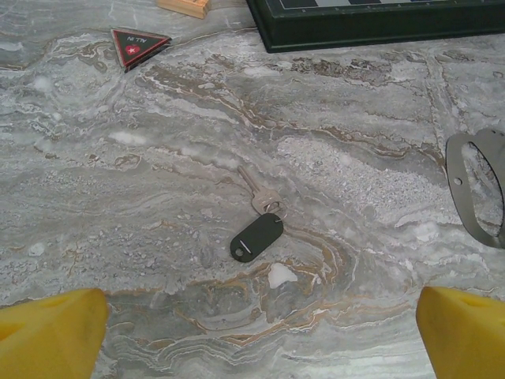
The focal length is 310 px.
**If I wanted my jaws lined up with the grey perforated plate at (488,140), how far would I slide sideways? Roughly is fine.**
24 cm to the right

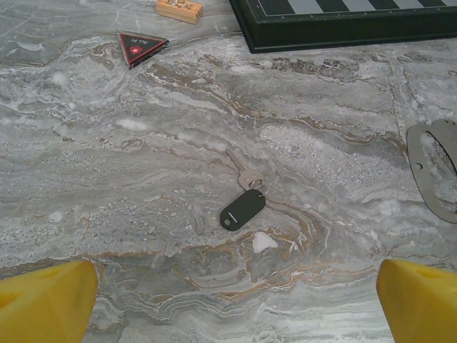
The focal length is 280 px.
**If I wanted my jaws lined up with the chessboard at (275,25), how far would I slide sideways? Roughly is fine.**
5 cm to the right

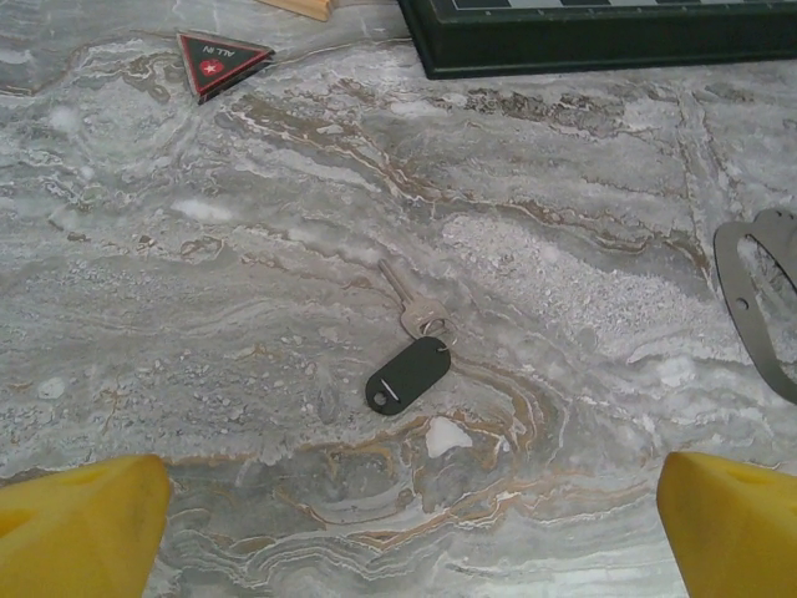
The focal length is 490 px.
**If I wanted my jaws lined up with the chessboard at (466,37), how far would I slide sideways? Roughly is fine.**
4 cm to the right

